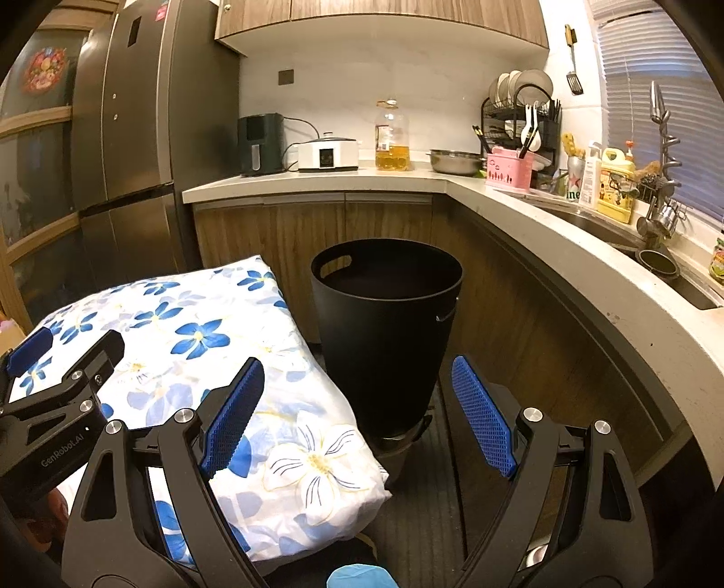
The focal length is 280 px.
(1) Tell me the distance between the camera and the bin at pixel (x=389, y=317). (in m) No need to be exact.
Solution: 0.31
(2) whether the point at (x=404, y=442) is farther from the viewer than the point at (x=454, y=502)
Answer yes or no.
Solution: no
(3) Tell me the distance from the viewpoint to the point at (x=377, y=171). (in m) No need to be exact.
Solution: 1.02
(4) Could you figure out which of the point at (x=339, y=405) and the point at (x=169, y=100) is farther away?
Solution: point at (x=169, y=100)
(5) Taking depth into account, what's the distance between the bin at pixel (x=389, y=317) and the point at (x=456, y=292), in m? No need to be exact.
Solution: 0.10
